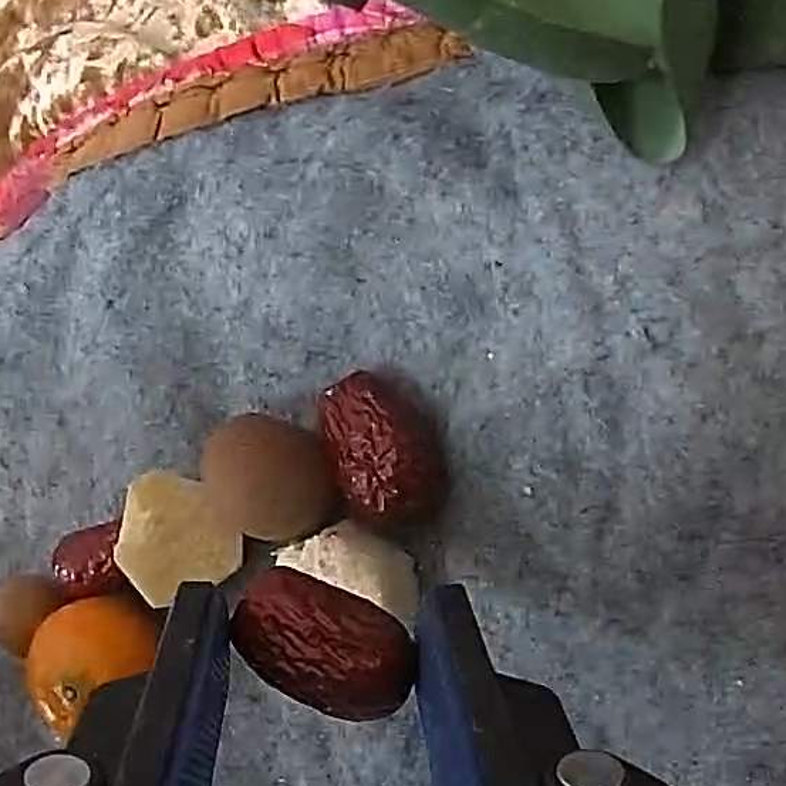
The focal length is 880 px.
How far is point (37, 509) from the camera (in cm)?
21.8
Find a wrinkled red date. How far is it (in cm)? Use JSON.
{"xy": [324, 641], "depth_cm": 11.6}
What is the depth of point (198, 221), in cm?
19.6
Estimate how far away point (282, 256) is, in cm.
18.0
